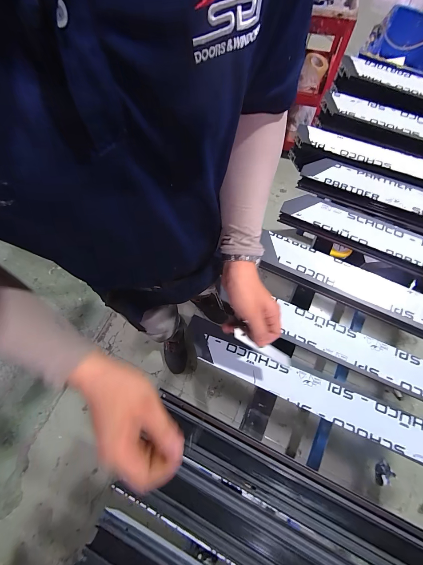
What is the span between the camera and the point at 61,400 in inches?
50.32

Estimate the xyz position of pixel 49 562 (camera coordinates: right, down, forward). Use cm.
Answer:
(-69.8, 120.7, 109.7)

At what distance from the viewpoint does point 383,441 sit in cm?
40.4

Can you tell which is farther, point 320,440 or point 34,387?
point 34,387

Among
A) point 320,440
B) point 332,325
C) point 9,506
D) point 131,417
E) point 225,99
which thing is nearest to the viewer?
point 225,99

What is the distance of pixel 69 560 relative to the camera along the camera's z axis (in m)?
1.09

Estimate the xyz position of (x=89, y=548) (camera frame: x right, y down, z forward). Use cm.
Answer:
(-19.6, 42.7, 40.8)

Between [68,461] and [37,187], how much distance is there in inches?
57.86

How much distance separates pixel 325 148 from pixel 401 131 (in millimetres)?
195

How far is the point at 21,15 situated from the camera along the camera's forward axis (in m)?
0.12

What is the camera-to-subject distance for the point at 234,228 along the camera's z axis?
0.37 metres

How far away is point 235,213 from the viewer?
36.6cm

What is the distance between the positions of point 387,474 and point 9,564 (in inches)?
66.79

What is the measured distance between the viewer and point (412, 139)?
0.60 m

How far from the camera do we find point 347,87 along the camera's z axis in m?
0.67

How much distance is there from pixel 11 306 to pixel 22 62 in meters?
0.23

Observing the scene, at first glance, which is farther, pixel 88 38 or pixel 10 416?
pixel 10 416

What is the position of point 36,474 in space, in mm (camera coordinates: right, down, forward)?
(-824, 904, 1197)

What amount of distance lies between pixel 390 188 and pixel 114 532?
2.751ft

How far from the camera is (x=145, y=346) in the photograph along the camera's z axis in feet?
4.38

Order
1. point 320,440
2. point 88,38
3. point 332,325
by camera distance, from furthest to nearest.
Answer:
point 320,440
point 332,325
point 88,38

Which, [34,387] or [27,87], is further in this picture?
[34,387]

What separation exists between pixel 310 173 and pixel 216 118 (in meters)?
0.42
